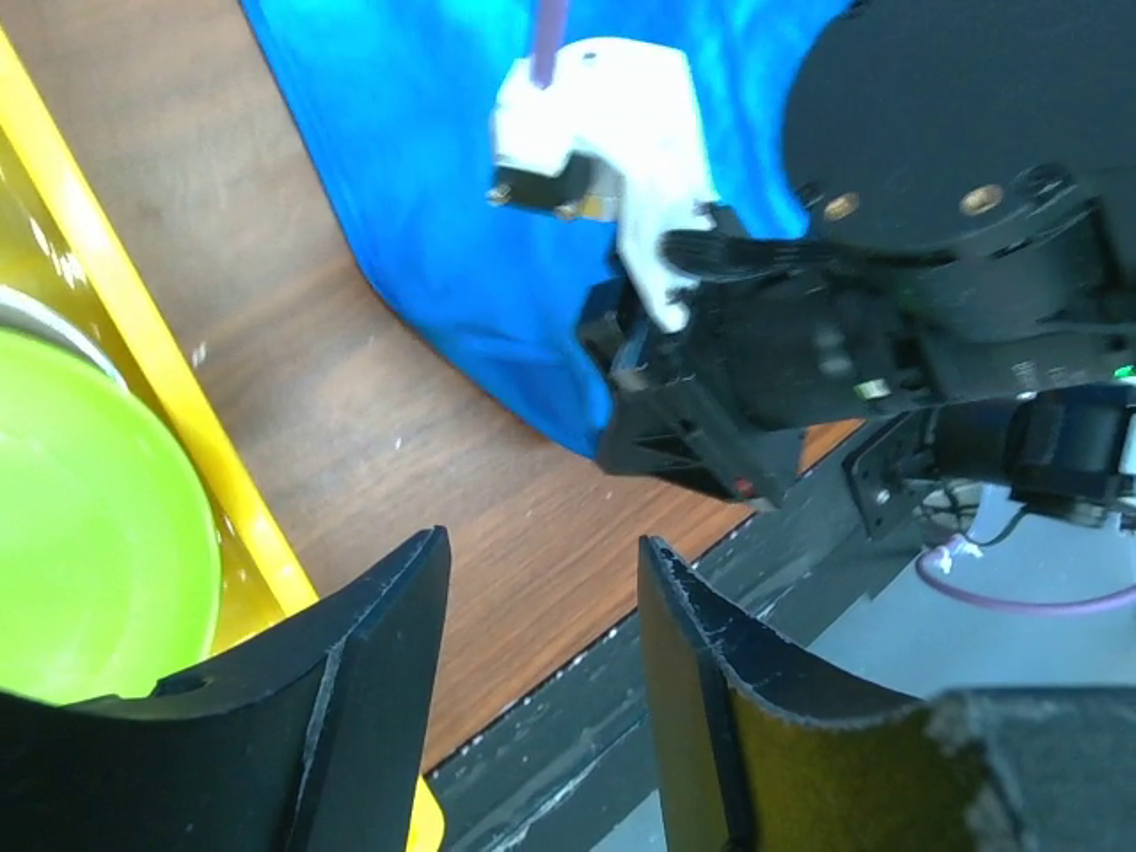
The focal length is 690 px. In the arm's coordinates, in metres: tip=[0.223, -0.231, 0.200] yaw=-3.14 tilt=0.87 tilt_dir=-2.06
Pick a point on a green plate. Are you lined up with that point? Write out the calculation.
Green plate: pixel (109, 533)
Where the gripper would land, going straight down: (354, 448)
Error right in the image ≈ -0.087 m
Error up in the image ≈ -0.012 m
Image right, in the arm's axes = (cos(yaw), sin(yaw)) = (cos(-3.14), sin(-3.14)) = (-1.000, -0.002)
Image up, in the arm's axes = (-sin(yaw), cos(yaw)) = (0.002, -1.000)
Move = error right · image right + error up · image up = -0.087 · (-1.000, -0.002) + (-0.012) · (0.002, -1.000) = (0.087, 0.012) m
Goal = tip + move = (0.223, -0.231) + (0.087, 0.012) = (0.310, -0.219) m
Distance to move = √(0.087² + 0.012²) = 0.088 m
Lined up (within 0.02 m)? 0.088 ≥ 0.02, so no
